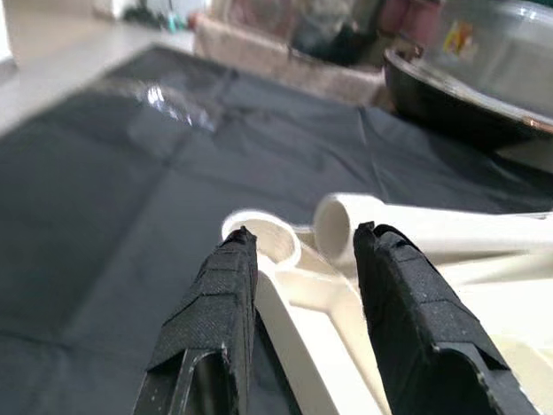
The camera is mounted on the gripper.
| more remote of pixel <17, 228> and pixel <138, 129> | pixel <138, 129> |
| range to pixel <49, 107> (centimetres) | 39.7 |
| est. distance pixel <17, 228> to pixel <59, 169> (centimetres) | 8.1 |
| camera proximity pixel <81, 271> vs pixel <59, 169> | pixel <81, 271> |
